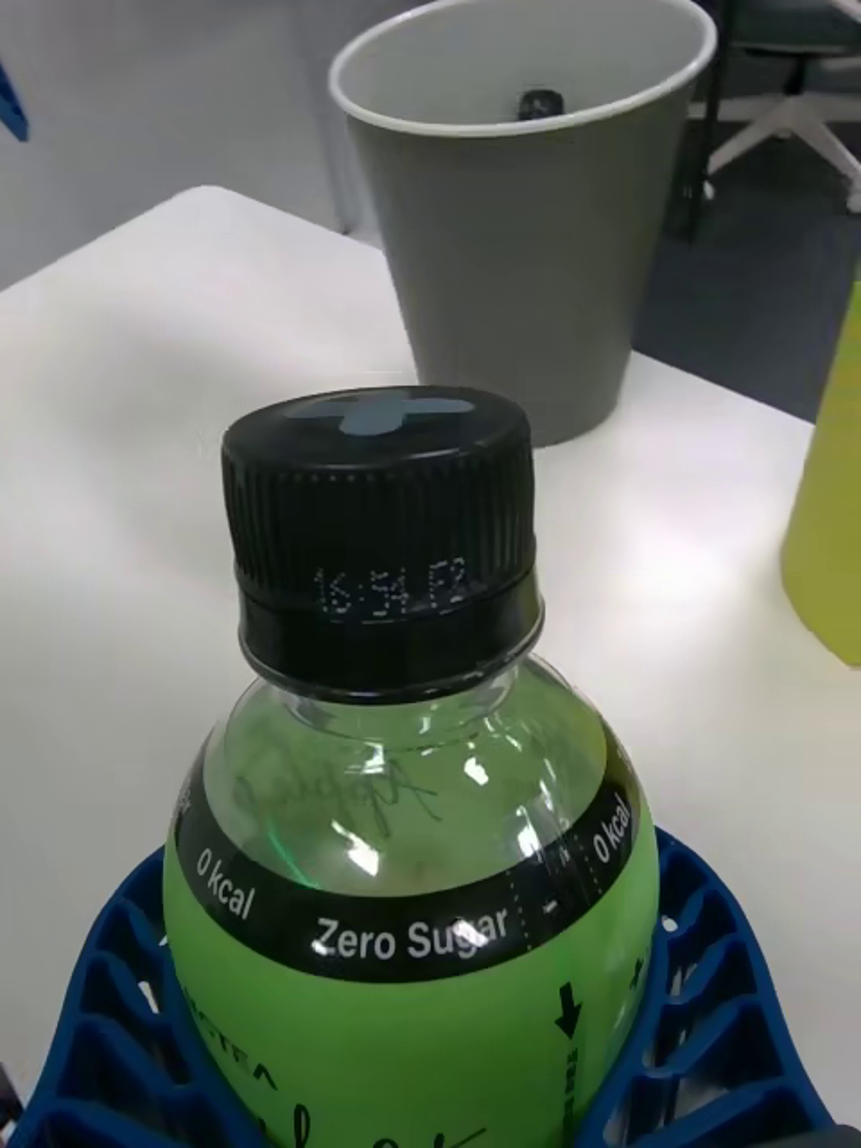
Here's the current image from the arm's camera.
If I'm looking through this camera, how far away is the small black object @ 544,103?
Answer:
45.8 cm
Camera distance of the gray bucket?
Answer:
33.3 cm
